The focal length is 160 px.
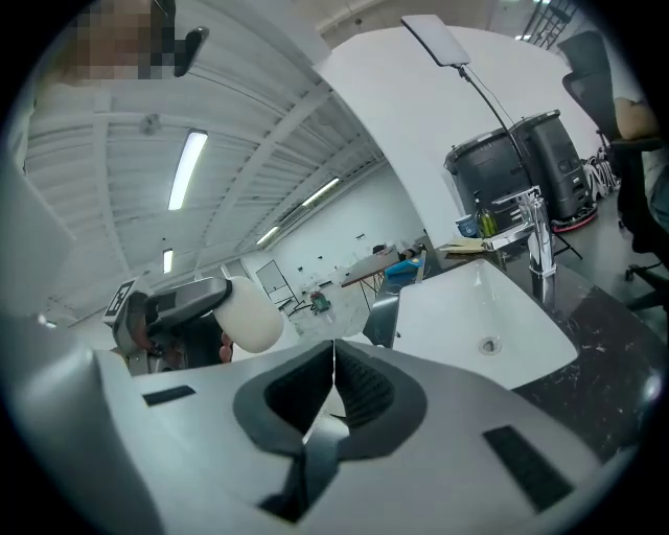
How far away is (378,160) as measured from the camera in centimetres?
364.2

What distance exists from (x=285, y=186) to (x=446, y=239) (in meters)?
3.43

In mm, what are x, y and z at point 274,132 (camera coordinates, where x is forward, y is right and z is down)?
(1638, -790, -1749)

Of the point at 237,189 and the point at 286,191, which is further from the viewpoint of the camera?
the point at 286,191

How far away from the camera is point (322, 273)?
457.8 centimetres

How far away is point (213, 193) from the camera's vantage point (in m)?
2.15

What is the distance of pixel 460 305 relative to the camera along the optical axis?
12.22 inches

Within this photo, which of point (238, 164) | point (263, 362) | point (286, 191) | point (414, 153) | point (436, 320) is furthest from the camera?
point (286, 191)

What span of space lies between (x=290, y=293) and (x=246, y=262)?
1.72 metres

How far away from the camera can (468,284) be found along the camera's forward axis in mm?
353

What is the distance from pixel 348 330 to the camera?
2.16 metres

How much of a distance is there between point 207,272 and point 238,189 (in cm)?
327.9

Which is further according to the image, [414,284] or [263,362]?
[414,284]

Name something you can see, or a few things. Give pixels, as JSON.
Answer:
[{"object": "soap", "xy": [251, 312]}]

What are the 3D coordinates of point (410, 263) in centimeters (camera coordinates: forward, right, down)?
(63.5, 32.3, -0.5)

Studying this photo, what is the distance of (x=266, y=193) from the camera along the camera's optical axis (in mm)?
3129

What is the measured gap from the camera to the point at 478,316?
25.0cm

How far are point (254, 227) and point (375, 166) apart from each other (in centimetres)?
380.9
